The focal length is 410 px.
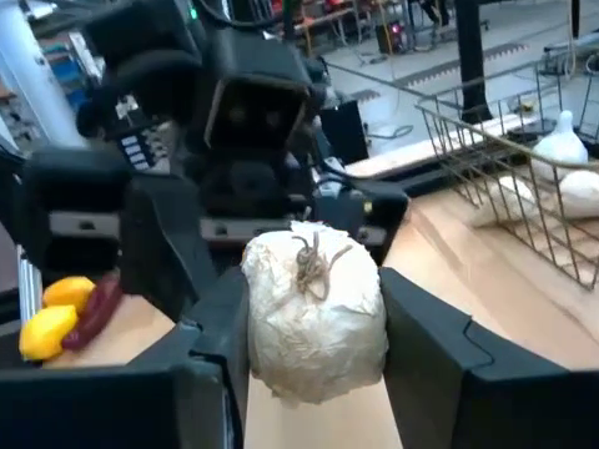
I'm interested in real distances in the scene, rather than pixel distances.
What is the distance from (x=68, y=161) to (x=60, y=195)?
14 mm

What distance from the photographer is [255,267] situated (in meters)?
0.099

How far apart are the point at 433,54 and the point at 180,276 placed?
17.367 feet

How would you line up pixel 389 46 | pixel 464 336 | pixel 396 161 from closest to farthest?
pixel 464 336, pixel 396 161, pixel 389 46

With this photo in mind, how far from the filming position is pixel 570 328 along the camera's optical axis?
31.3 centimetres

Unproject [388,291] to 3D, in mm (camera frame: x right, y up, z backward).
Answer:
(20, -15, -92)

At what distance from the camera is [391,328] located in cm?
9.0

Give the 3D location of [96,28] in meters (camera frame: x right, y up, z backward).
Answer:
(-0.102, 0.099, -0.197)

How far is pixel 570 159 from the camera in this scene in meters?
0.475

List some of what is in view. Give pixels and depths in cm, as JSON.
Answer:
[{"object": "papery garlic bulb", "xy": [311, 309], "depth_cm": 9.0}]

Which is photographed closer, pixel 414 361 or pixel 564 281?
pixel 414 361

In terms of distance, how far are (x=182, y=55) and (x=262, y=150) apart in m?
0.068

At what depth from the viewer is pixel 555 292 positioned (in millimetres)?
348

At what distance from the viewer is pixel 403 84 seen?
4302mm

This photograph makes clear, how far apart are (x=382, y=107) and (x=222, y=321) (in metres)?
4.136

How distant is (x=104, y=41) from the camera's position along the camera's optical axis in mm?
200

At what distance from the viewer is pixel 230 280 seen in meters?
0.097
